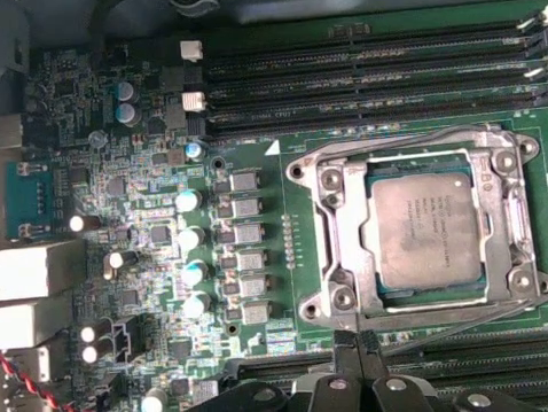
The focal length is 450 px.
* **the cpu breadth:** 39mm
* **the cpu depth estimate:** 175mm
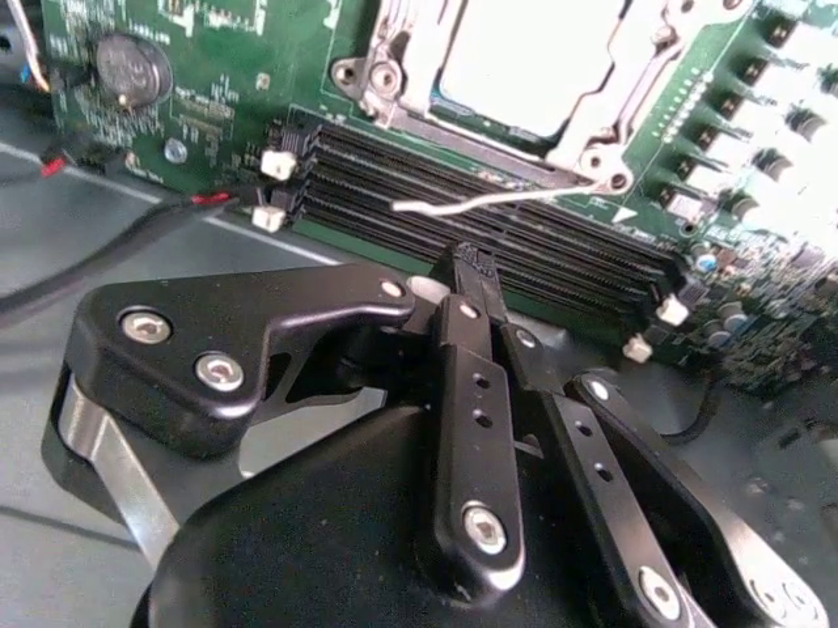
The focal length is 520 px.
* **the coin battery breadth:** 24mm
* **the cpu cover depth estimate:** 153mm
